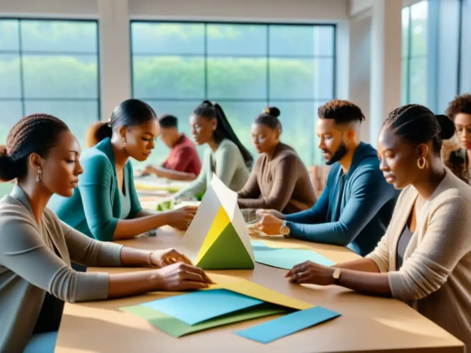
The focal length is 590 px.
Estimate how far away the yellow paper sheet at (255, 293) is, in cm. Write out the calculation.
Edges: (213, 282), (314, 306)
Real size ≈ 26.9 cm
Size in the image = √((314 - 213)² + (306 - 282)²) = 104 px
Depth = focal length · real size / size in the image = 590 · 26.9 / 104 = 152.6 cm
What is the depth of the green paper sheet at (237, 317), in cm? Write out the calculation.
Edges: (124, 310), (286, 309)
Real size ≈ 37.7 cm
Size in the image = √((286 - 124)² + (310 - 309)²) = 162 px
Depth = focal length · real size / size in the image = 590 · 37.7 / 162 = 137.3 cm
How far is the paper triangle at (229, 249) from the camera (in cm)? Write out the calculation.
Edges: (196, 265), (254, 265)
Real size ≈ 18.2 cm
Size in the image = 254 - 196 = 58 px
Depth = focal length · real size / size in the image = 590 · 18.2 / 58 = 185.1 cm
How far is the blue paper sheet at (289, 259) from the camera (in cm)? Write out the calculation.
Edges: (254, 257), (334, 262)
Real size ≈ 27.0 cm
Size in the image = √((334 - 254)² + (262 - 257)²) = 80 px
Depth = focal length · real size / size in the image = 590 · 27.0 / 80 = 199.1 cm
